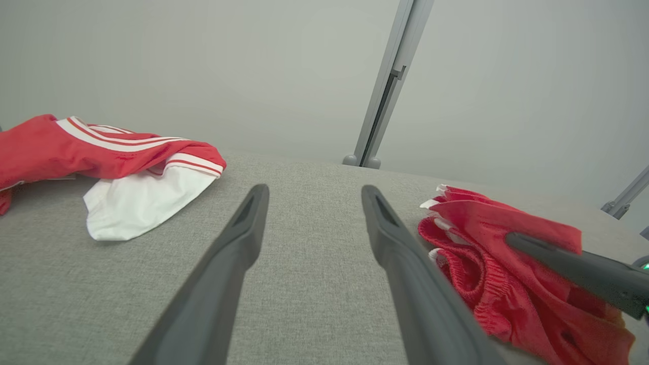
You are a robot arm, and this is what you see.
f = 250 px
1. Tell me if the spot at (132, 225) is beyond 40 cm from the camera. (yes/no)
No
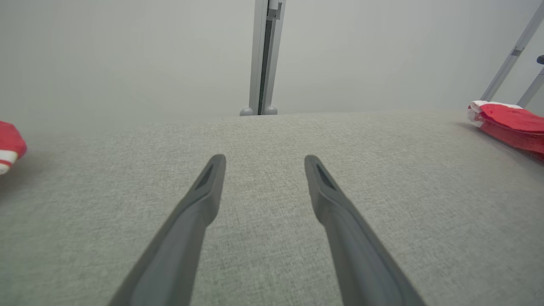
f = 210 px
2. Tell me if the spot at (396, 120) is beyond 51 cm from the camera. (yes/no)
No
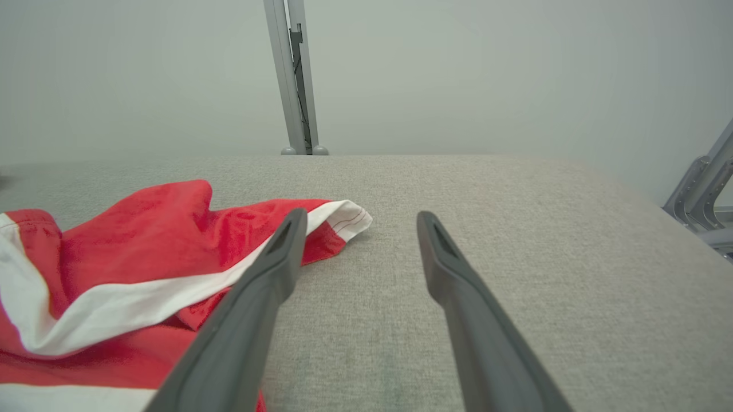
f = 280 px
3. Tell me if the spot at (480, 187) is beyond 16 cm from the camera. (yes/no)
Yes
